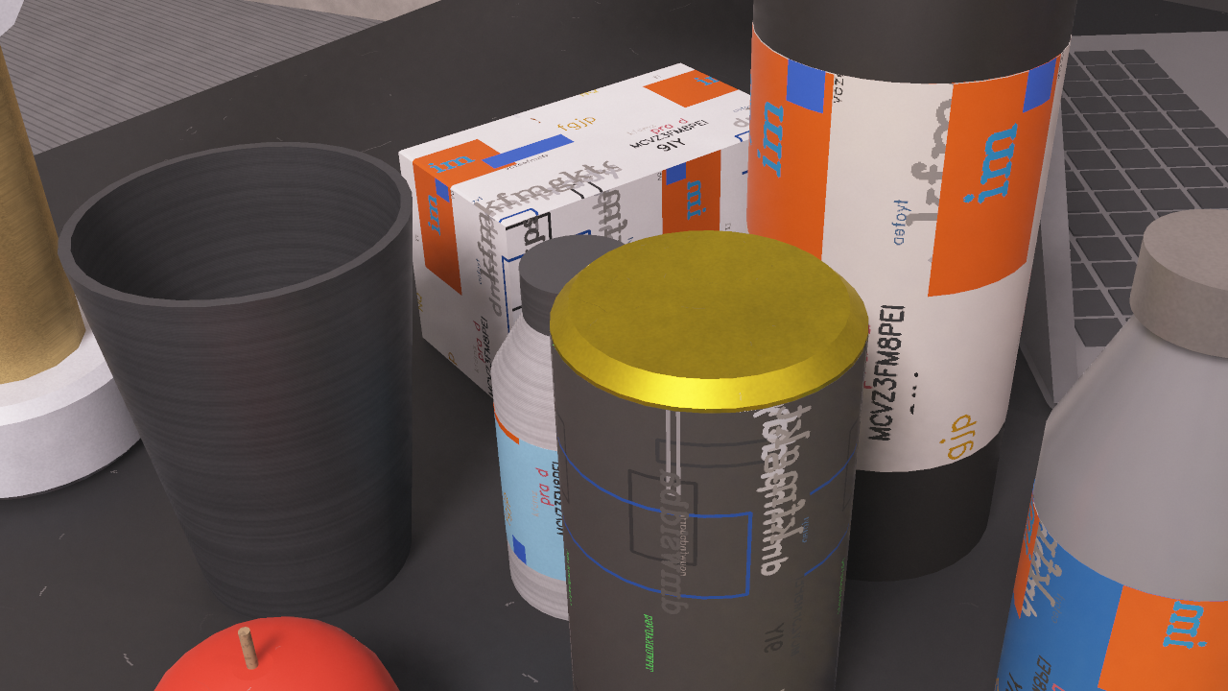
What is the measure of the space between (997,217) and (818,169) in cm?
4.4

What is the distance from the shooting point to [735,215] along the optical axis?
456mm

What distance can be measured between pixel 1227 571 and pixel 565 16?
59.3cm

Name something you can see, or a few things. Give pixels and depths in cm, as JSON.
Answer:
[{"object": "can", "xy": [707, 463], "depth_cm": 25.3}]

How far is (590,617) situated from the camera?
0.295 meters

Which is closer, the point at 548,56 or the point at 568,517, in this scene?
the point at 568,517

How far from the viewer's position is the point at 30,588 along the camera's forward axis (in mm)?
381

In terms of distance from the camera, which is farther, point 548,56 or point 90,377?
point 548,56

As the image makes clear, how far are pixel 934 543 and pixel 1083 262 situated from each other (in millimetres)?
175

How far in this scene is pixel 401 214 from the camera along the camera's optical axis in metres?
0.327

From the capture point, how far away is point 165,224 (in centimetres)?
35.9

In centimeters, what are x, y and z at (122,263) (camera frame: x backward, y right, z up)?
(-34.8, -13.0, 2.2)

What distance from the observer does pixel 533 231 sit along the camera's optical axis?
0.405m

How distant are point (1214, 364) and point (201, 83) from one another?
299.4cm

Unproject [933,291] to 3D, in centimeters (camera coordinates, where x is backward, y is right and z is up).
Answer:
(-32.0, 7.8, 1.3)

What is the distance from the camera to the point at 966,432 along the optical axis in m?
0.350

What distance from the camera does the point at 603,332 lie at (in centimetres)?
26.2

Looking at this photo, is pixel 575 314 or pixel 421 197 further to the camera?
pixel 421 197
